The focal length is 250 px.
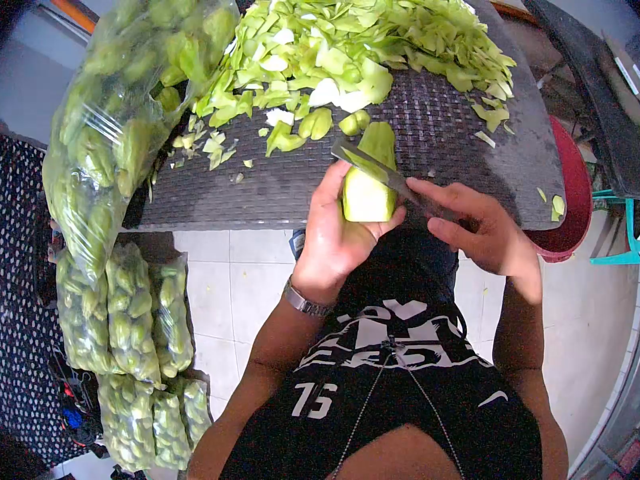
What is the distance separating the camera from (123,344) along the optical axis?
0.702 meters

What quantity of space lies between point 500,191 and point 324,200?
284 mm

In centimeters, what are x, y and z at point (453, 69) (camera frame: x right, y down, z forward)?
(23.0, -30.0, 30.8)

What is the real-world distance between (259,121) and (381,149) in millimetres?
237

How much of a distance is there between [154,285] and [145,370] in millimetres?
400

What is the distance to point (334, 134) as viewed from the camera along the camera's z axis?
1.185ft

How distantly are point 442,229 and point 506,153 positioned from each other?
0.764 ft

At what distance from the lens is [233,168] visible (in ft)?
1.264

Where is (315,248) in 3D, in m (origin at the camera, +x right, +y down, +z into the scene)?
(-0.005, 0.009, 0.274)

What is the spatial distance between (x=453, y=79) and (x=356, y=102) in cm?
18.4

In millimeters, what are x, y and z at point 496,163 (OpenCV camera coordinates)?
(283, -123, 309)

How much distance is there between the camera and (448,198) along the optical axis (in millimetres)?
230

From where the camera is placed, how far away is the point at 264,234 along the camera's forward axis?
1.118 m

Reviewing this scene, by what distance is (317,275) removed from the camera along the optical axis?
0.278 metres

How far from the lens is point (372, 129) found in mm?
281

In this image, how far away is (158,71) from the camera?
268 mm

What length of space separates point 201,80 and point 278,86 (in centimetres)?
16.9

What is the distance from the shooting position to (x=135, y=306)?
0.794 metres
